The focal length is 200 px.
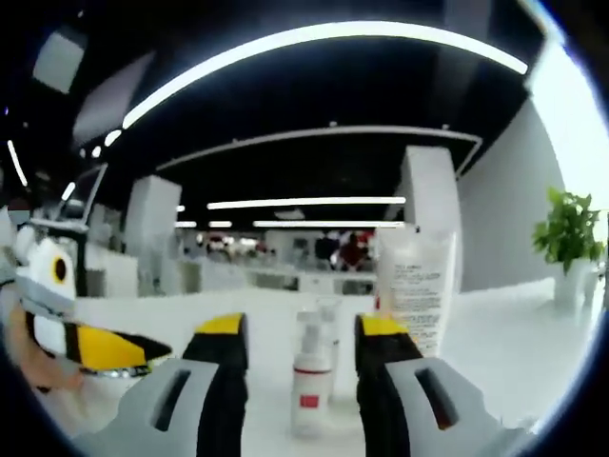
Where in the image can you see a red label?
(309, 402)

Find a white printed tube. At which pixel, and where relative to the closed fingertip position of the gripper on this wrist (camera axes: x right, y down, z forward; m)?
[417, 295], offset (0.063, -0.012, -0.017)

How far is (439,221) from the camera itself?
2.214 meters

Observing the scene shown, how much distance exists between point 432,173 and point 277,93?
2.321 metres

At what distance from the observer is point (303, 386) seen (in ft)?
0.377

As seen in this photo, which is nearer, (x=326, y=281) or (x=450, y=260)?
(x=450, y=260)

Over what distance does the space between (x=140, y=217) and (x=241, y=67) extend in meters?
3.517

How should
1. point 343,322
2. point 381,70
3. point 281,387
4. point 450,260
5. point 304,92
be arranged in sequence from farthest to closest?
point 304,92 → point 381,70 → point 343,322 → point 281,387 → point 450,260

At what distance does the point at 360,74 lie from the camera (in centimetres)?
167.2

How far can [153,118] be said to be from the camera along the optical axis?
7.584ft

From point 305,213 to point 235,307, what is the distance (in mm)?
4517

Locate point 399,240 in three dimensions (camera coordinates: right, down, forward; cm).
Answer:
(6.6, 0.9, 12.6)

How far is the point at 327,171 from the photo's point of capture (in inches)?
145.10

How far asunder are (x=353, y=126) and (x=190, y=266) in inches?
131.21

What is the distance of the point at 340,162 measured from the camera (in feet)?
10.951

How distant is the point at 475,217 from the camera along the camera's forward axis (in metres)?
2.490

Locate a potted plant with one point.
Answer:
(569, 233)

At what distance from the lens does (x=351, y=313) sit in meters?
0.589

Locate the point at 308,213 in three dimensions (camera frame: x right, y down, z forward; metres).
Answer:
(0.166, -0.349, 5.048)

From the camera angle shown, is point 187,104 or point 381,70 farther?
point 187,104
